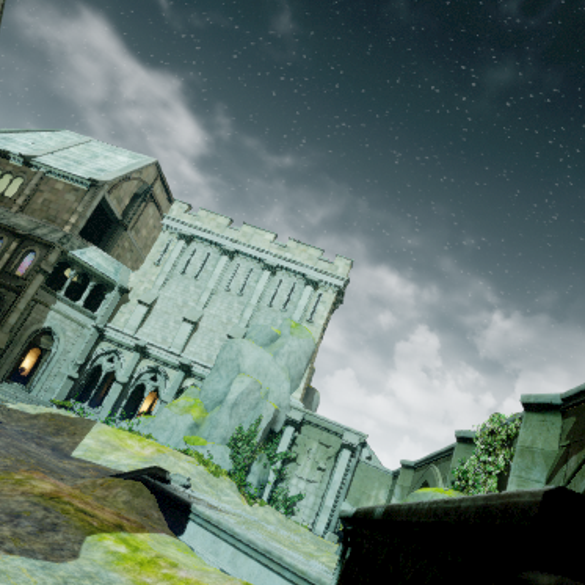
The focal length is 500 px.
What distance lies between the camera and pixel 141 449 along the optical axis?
22.9 m

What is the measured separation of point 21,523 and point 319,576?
5.34 metres

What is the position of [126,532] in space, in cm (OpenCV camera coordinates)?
(-342, 492, 1012)

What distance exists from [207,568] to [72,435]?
1443 centimetres

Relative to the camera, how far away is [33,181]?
3459 centimetres

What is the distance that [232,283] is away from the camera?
3442 centimetres

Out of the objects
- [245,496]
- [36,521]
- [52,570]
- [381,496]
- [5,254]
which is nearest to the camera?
[52,570]

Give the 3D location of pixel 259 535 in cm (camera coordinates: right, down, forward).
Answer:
(-80, 576, 1179)

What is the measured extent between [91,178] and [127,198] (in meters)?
4.70

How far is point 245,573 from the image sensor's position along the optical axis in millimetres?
9792

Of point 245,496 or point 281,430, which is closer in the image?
point 245,496

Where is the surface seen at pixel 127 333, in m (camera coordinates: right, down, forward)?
(-10.76, 2.69, 32.28)

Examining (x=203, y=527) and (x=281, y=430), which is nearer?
(x=203, y=527)

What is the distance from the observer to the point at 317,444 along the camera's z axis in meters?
29.5

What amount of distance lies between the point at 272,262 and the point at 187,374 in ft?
31.1

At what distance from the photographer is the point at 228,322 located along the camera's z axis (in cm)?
3310

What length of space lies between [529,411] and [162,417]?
72.6ft

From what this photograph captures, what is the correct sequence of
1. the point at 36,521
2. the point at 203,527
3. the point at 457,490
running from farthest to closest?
the point at 457,490
the point at 203,527
the point at 36,521

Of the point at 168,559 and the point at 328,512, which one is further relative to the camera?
the point at 328,512

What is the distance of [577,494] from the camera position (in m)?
0.71

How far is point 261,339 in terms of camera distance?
31549mm

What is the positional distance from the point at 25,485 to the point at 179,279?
24162 mm

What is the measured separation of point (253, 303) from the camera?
3352 cm
